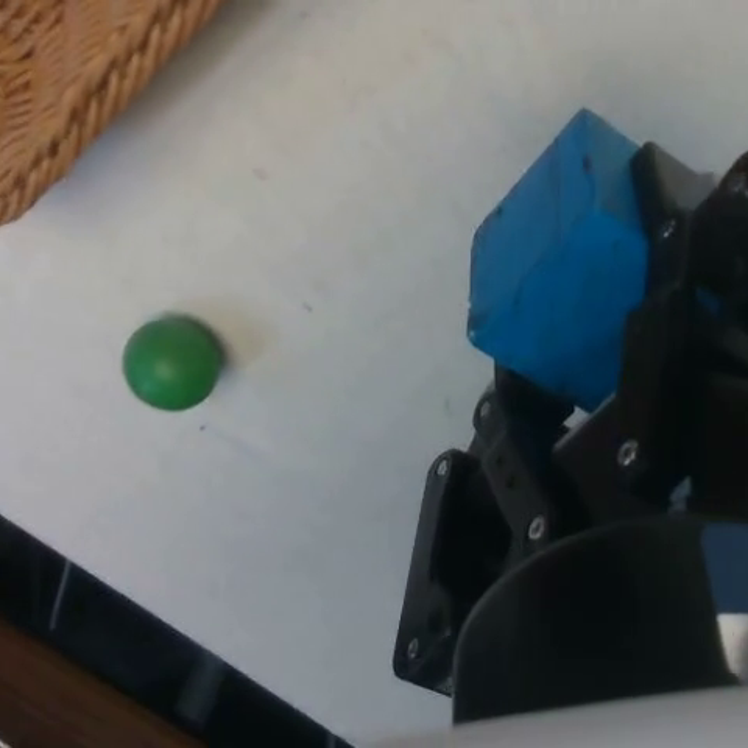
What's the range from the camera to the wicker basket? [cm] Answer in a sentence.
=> It's roughly 33.6cm from the lens.
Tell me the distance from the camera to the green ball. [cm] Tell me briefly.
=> Approximately 43.2cm.
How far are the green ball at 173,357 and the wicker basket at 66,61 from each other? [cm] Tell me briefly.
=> About 13.9cm apart.
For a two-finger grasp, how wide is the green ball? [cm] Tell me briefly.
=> Looks like 4.3cm.
